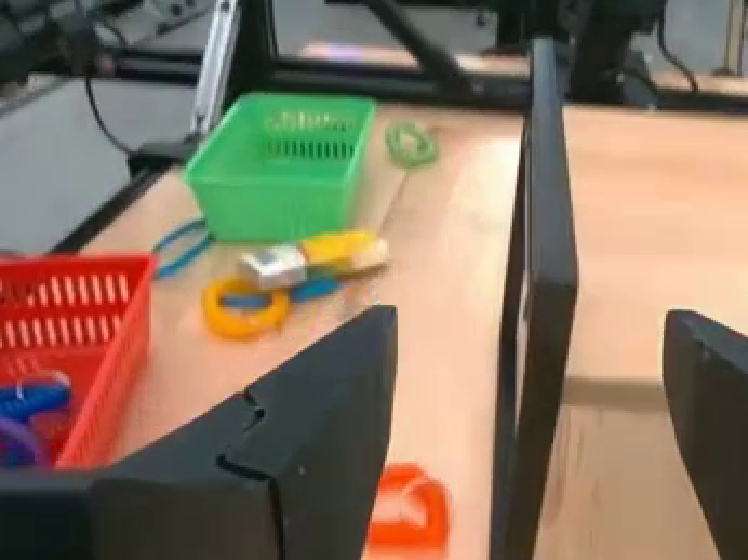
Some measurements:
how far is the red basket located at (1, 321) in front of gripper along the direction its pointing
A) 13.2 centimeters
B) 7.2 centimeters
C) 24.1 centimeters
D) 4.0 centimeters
C
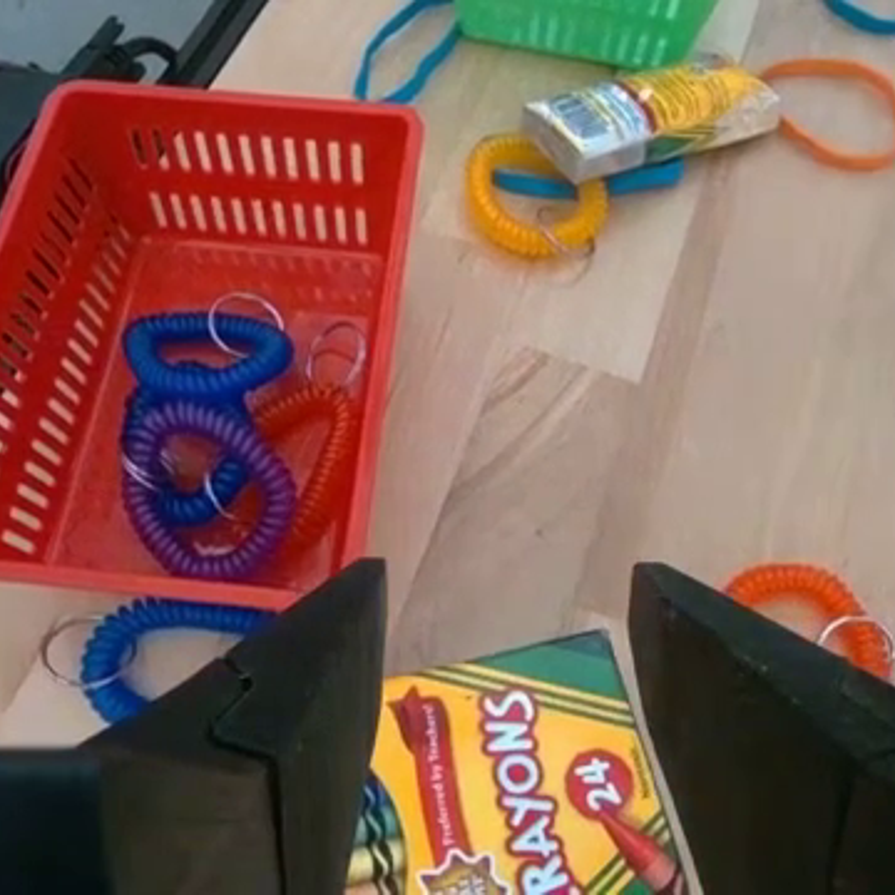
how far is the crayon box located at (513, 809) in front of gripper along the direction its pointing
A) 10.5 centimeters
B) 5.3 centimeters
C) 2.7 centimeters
B
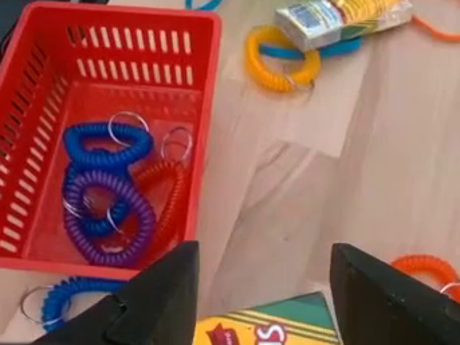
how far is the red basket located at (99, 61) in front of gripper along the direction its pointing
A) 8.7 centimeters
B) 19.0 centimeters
B
